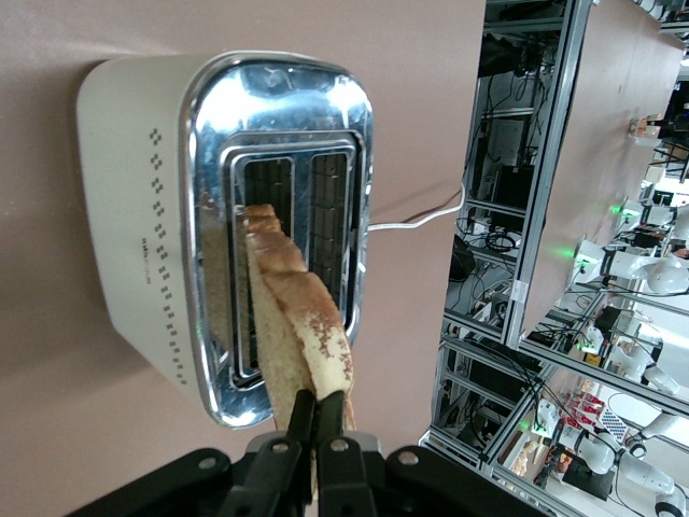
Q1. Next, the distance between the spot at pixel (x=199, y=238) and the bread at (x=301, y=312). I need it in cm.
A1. ~10.5cm

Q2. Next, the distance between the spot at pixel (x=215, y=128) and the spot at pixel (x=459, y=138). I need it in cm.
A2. ~63.6cm

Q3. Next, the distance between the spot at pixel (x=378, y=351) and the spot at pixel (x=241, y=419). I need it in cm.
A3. ~50.9cm

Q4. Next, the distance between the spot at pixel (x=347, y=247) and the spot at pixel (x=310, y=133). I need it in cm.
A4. ~9.9cm

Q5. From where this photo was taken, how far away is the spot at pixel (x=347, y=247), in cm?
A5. ~32.3cm

